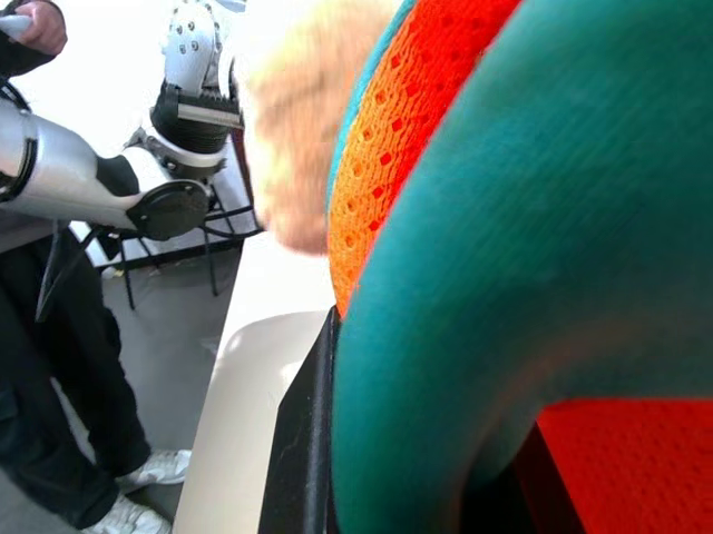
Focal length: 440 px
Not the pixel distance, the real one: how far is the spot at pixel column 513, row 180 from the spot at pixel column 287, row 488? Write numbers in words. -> five centimetres
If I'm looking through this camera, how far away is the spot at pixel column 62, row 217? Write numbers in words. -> thirty-one centimetres
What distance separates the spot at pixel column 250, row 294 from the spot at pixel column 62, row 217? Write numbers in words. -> twenty-seven centimetres
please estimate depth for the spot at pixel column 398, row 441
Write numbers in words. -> six centimetres
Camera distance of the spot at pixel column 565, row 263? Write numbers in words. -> five centimetres
